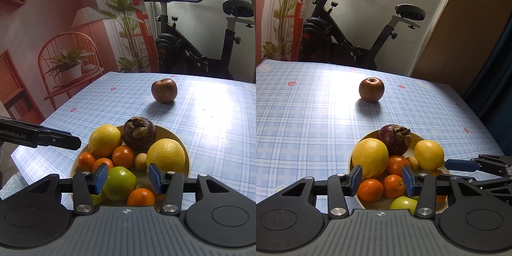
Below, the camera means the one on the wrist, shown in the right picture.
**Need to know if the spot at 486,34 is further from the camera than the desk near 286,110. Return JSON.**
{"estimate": true}

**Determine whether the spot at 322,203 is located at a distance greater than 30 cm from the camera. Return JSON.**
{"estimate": false}

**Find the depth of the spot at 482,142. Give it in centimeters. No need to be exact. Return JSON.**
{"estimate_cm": 44}

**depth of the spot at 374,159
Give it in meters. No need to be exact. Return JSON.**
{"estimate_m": 0.20}

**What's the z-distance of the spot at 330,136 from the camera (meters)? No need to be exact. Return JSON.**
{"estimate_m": 0.27}

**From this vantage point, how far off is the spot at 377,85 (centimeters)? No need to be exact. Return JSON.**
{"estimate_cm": 34}

